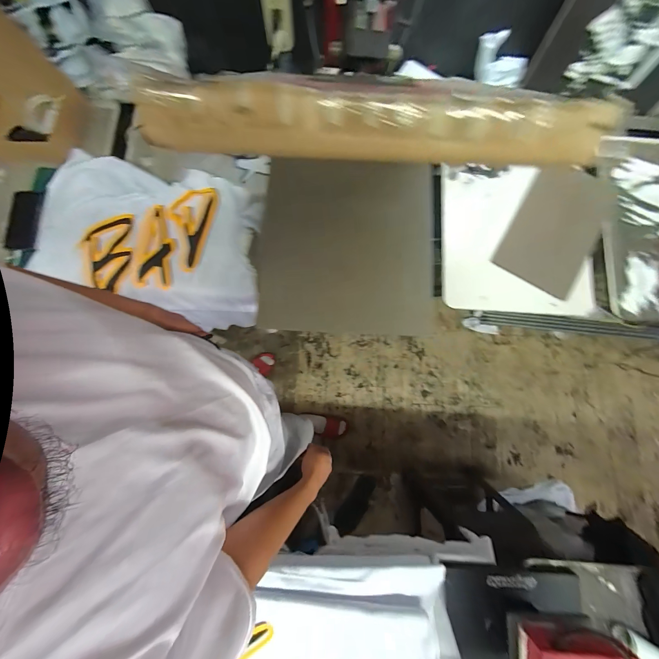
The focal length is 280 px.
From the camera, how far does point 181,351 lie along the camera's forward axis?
1.130 feet

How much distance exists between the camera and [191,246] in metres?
0.73

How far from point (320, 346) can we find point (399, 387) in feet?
1.51

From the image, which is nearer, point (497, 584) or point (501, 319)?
point (497, 584)

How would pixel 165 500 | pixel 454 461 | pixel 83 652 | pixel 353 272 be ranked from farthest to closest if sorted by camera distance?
pixel 454 461 > pixel 353 272 > pixel 165 500 > pixel 83 652

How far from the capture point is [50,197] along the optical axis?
720 millimetres

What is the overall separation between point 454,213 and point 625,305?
0.51 metres

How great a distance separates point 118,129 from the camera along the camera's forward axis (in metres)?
0.83

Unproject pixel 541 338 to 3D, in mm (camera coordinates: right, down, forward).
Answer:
(1141, 47, 1496)

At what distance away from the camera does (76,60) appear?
0.72m

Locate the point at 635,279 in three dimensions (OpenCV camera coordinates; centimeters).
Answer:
(83.2, -13.7, 75.5)

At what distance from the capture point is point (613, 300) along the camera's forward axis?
2.479 ft

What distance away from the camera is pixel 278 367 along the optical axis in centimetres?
144.9

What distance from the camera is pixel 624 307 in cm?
74.4

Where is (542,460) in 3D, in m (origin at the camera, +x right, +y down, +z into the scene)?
(1.054, 0.650, 1.374)

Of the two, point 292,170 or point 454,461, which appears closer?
point 292,170

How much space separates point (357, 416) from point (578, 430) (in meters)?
1.11

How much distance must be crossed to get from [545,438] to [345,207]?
151.6 centimetres

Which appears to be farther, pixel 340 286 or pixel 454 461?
pixel 454 461

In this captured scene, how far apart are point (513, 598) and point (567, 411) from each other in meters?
1.19

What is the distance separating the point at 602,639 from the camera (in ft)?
1.41

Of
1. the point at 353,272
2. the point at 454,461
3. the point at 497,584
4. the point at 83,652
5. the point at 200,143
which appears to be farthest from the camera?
the point at 454,461

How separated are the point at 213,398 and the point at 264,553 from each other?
27.7cm
